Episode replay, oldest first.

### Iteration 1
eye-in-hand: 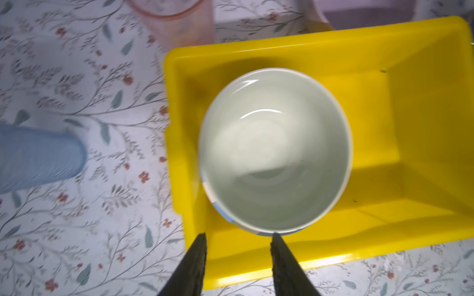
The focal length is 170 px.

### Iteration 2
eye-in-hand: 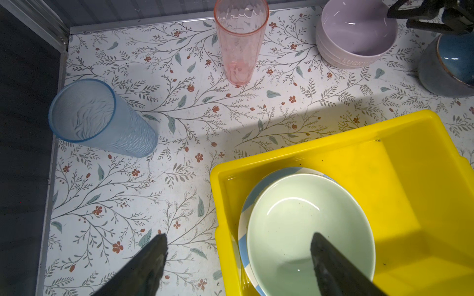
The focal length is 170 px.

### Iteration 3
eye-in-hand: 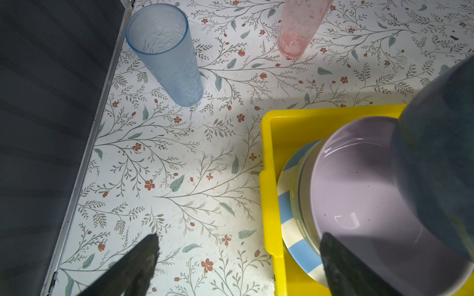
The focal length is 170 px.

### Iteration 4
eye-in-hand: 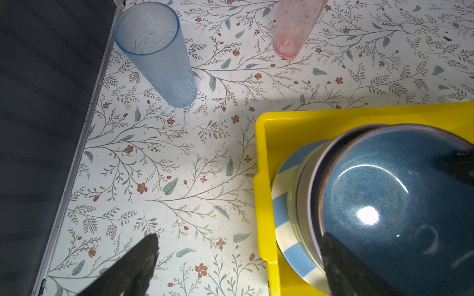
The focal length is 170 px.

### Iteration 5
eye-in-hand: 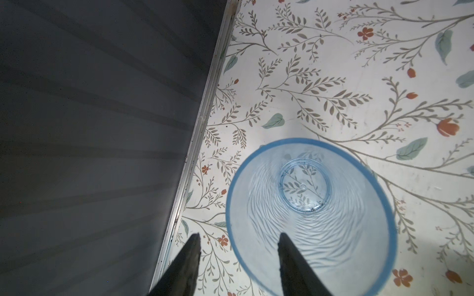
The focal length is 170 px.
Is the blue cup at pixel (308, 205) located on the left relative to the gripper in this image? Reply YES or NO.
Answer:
NO
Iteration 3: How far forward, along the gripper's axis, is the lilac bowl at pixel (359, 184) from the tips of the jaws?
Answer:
About 8.2 cm
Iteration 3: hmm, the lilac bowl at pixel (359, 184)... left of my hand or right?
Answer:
Right
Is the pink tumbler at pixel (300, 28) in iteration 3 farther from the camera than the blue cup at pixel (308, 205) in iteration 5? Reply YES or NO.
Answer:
YES
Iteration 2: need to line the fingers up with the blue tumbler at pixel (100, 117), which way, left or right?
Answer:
Left
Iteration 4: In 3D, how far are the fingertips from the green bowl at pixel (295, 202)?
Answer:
About 10.6 cm
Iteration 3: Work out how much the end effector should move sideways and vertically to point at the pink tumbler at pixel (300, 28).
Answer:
Right: 11.8 cm and up: 13.4 cm
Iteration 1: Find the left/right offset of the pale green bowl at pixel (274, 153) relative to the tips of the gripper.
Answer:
Right: 5.5 cm
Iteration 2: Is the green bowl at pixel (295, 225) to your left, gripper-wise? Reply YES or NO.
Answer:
NO
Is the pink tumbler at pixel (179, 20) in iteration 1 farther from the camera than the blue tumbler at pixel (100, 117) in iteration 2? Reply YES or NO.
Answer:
NO
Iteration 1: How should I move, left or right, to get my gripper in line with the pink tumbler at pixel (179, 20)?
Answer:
Left
